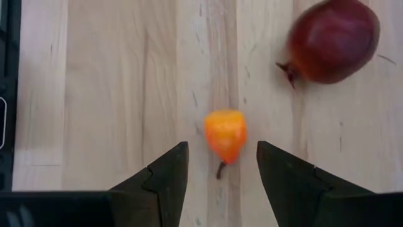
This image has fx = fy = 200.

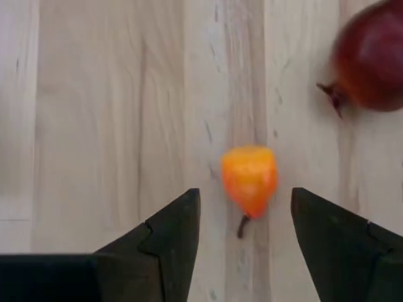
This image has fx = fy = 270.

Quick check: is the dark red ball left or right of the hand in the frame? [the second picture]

right

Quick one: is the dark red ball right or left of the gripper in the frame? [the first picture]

right

